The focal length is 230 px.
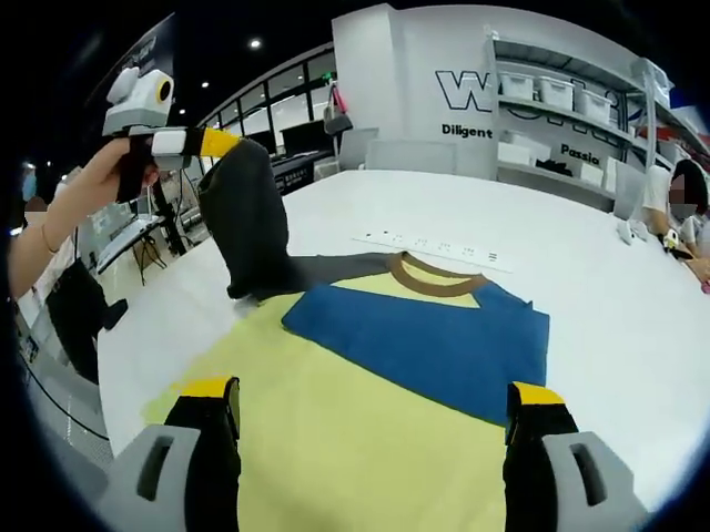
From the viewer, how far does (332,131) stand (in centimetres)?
215.5

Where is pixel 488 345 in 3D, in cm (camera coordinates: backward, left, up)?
(-21.0, -12.3, -6.9)

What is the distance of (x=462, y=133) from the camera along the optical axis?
1.953 meters

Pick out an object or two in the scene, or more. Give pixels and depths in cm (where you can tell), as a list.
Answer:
- garment (366, 388): 19.7 cm
- blue panel (433, 338): 23.0 cm
- white counter (599, 289)
- brown collar (433, 274): 32.0 cm

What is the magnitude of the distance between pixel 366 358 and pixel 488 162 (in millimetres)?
2507

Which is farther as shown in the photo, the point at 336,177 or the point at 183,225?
the point at 183,225

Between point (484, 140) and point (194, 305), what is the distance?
2.599 meters

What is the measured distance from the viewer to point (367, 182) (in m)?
0.804

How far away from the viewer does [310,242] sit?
44.9 cm

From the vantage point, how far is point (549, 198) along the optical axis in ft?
1.957

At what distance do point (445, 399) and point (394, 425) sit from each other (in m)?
0.050

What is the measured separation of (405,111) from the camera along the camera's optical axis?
6.540 feet

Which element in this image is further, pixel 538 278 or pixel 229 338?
pixel 538 278

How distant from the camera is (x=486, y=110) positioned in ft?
5.484

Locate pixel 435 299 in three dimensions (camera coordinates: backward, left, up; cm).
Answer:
(-28.0, -8.3, -2.7)

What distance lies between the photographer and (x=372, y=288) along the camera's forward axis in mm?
309

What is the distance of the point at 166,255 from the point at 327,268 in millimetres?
3924

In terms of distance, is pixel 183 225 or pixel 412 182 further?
pixel 183 225
